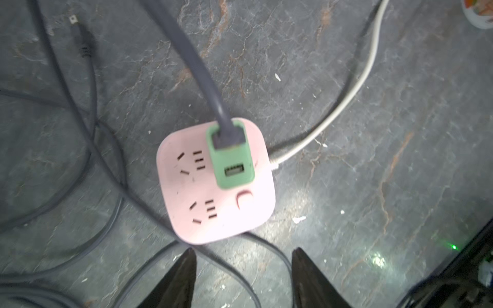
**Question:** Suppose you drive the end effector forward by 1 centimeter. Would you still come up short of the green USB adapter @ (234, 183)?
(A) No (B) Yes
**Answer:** B

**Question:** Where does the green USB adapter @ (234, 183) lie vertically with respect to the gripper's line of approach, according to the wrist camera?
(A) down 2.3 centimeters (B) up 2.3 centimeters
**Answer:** B

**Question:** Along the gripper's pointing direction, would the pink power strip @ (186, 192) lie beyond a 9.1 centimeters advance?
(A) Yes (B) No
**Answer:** B

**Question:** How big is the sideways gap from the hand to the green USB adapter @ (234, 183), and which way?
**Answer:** Left 0.7 centimeters

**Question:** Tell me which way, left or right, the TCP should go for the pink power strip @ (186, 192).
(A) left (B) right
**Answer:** A

